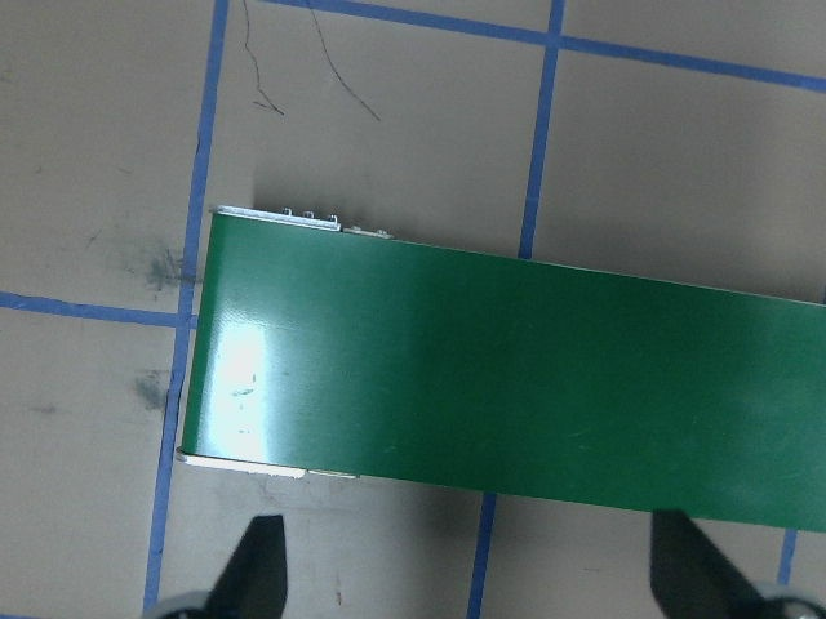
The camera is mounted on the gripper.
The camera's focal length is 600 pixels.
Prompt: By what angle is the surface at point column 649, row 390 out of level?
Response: about 1°

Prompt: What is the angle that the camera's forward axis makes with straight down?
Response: about 3°

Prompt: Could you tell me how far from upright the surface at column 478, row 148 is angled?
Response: about 90°

